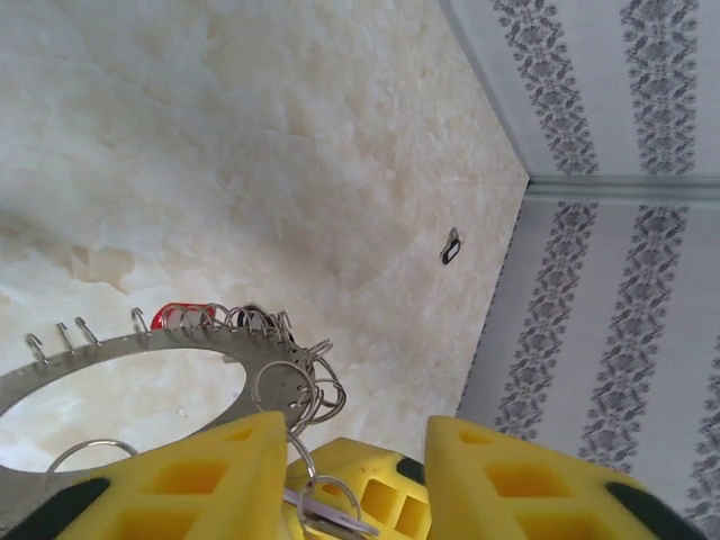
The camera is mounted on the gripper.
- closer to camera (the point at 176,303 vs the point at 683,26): The point at 176,303.
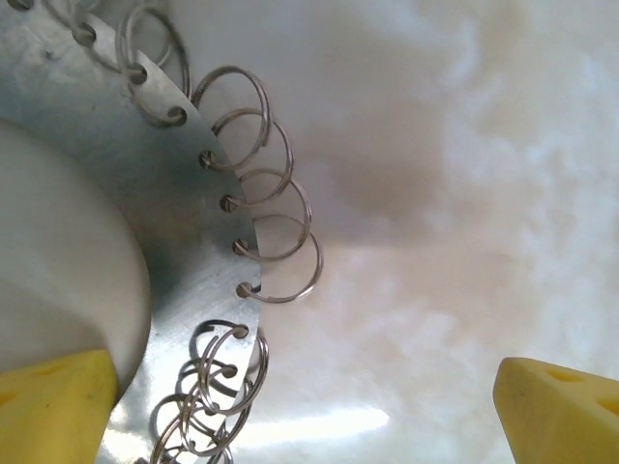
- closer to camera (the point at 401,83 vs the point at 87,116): The point at 87,116.
